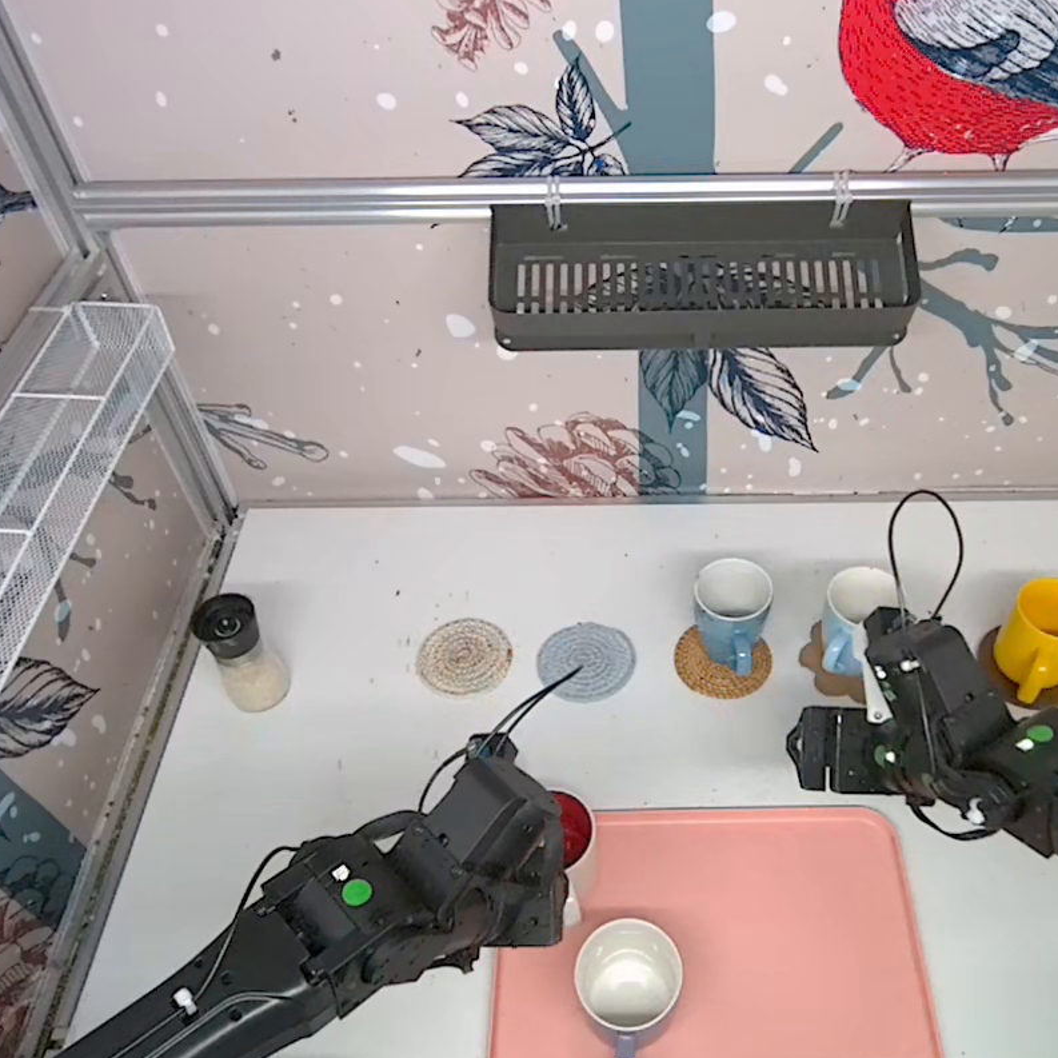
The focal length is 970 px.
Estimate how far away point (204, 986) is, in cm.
47.1
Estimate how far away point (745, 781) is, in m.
0.98
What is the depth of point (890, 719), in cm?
66.8
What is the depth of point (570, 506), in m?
1.28
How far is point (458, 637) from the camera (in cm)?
109.2
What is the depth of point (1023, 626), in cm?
97.7
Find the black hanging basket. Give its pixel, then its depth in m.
(697, 279), 1.073 m
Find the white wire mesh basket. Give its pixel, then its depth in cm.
(100, 359), 93.9 cm
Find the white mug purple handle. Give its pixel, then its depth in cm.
(627, 977), 84.6 cm
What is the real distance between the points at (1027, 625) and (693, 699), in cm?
35.1
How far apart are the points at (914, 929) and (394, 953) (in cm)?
53.9
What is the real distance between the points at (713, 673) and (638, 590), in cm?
15.3
